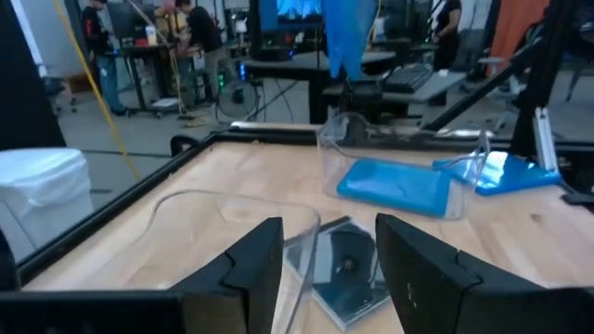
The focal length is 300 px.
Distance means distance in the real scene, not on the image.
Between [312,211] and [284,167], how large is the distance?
18.1 centimetres

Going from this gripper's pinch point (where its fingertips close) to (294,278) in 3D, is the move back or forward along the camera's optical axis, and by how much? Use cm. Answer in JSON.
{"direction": "forward", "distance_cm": 23.9}

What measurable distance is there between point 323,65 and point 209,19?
9.544ft

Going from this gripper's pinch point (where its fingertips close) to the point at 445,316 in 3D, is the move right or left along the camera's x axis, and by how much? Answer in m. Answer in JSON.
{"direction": "right", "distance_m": 0.021}

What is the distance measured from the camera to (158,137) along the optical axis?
10.375 feet

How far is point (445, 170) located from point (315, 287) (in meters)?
0.386

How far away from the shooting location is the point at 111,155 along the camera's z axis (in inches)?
109.78

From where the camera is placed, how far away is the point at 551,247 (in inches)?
15.24

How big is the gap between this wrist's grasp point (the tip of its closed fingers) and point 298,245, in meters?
0.303

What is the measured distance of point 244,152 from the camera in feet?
2.347

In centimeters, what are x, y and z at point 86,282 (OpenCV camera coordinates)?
(-24.9, 13.2, 34.9)

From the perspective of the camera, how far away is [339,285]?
1.098 feet

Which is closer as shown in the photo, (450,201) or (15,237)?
(450,201)

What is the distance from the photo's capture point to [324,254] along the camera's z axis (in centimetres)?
38.1

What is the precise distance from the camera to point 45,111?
5.894ft

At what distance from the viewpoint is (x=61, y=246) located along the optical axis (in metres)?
0.395

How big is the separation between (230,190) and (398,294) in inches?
19.13

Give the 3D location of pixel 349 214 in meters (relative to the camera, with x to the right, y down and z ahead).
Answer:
(0.077, 0.069, 0.466)

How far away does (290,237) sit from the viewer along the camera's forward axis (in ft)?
1.379

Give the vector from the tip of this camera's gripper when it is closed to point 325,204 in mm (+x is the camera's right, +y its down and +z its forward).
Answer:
(33, 38, 387)

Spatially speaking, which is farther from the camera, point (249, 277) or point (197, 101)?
point (197, 101)

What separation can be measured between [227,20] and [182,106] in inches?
57.08

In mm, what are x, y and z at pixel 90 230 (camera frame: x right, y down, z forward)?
(-305, 88, 435)

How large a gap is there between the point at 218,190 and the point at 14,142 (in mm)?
1728

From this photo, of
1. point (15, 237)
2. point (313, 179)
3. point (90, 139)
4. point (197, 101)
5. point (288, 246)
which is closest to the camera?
point (288, 246)

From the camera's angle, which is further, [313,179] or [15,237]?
[15,237]

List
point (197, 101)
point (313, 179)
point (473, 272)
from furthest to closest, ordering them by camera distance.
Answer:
point (197, 101), point (313, 179), point (473, 272)
